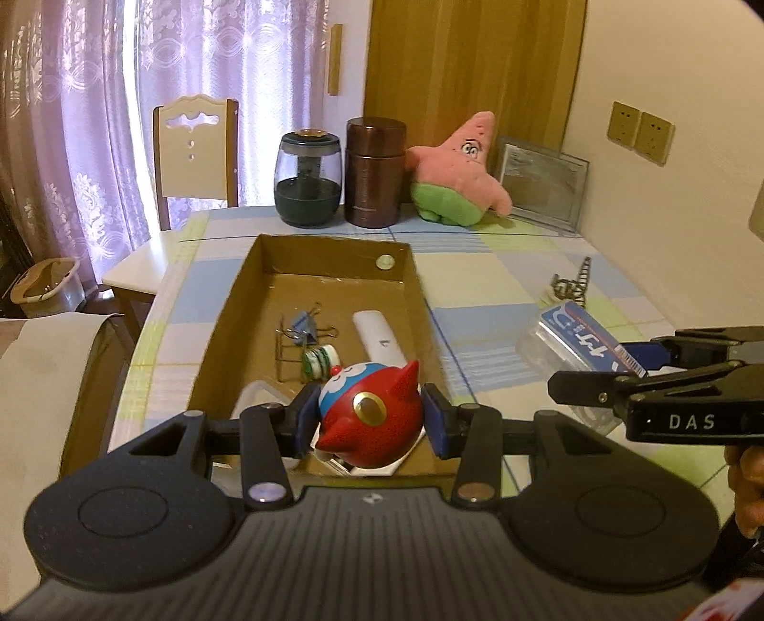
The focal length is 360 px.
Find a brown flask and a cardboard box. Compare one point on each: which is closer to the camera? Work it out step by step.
Brown flask: at (375, 152), depth ~ 57.4 cm
Cardboard box: at (287, 273), depth ~ 50.5 cm
Depths: 50.5 < 57.4
Answer: cardboard box
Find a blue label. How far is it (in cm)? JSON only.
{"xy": [577, 328], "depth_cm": 18.7}
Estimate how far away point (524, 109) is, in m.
0.660
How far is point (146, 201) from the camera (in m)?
1.314
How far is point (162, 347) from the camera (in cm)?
37.5
